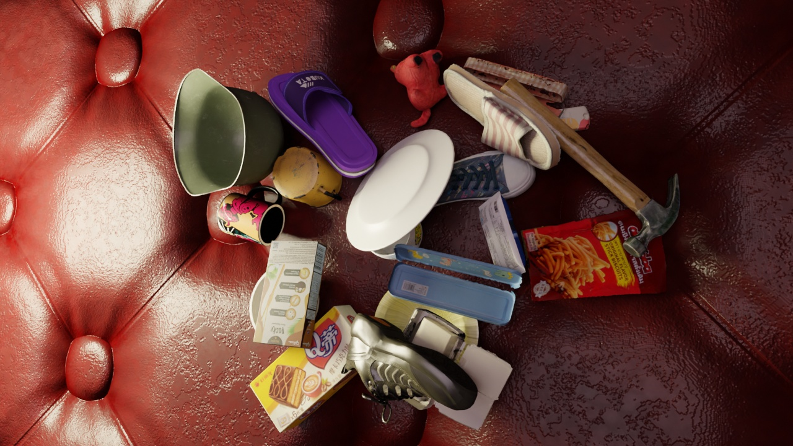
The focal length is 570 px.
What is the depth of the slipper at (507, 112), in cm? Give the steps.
Edges: (443, 82), (560, 151)
Physical size across the line of sight ~ 21.8 cm
Apparent size = sqrt((560 - 443)**2 + (151 - 82)**2) = 136 px
Depth = focal length * physical size / apparent size = 570 * 21.8 / 136 = 91.4 cm
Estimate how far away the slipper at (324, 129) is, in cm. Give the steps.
Edges: (277, 75), (370, 169)
Physical size across the line of sight ~ 24.0 cm
Apparent size = sqrt((370 - 277)**2 + (169 - 75)**2) = 132 px
Depth = focal length * physical size / apparent size = 570 * 24.0 / 132 = 103.6 cm
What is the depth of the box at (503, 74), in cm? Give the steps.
Edges: (464, 64), (565, 96)
Physical size across the line of sight ~ 17.6 cm
Apparent size = sqrt((565 - 464)**2 + (96 - 64)**2) = 106 px
Depth = focal length * physical size / apparent size = 570 * 17.6 / 106 = 94.6 cm
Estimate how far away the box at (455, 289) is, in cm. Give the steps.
Edges: (393, 269), (514, 300)
Physical size across the line of sight ~ 19.9 cm
Apparent size = sqrt((514 - 393)**2 + (300 - 269)**2) = 125 px
Depth = focal length * physical size / apparent size = 570 * 19.9 / 125 = 90.7 cm
